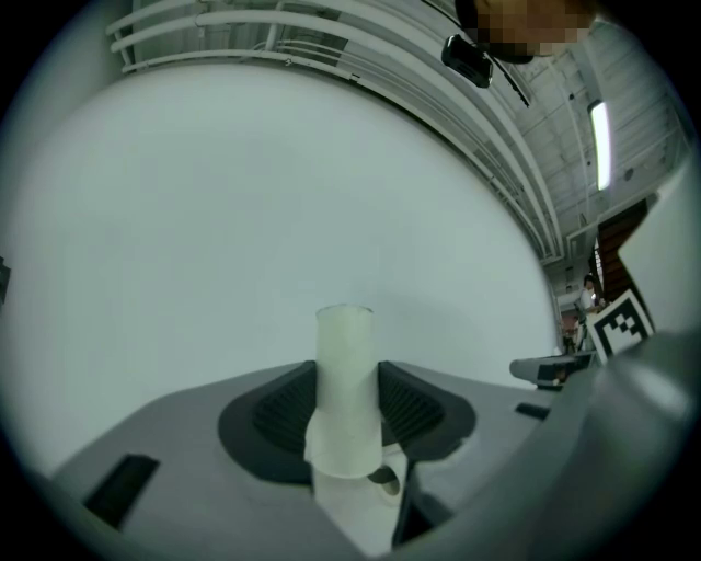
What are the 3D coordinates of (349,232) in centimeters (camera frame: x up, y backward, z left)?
(8.6, -29.2, 0.3)

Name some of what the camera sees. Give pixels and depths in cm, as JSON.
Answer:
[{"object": "tube", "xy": [345, 373], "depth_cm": 9.1}]

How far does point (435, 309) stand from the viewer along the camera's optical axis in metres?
0.325

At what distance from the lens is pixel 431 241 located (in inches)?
15.52

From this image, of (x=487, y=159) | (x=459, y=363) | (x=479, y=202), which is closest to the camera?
(x=459, y=363)

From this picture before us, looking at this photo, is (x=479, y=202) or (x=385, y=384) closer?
(x=385, y=384)

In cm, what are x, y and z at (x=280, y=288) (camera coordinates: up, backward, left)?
(-1.1, -21.5, 9.7)

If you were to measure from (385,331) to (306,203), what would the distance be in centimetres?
26.0

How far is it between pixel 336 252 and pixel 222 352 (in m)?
0.216

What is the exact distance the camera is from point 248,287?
0.648 feet

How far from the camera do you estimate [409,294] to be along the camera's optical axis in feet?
1.000

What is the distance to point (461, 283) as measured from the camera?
40.4 centimetres

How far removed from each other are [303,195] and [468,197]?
840 millimetres

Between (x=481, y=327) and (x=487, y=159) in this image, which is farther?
(x=487, y=159)

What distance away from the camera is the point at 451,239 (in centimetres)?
45.4

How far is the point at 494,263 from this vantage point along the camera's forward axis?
58.5 centimetres

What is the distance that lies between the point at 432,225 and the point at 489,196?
1.135 metres

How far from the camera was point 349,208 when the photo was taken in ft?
1.023
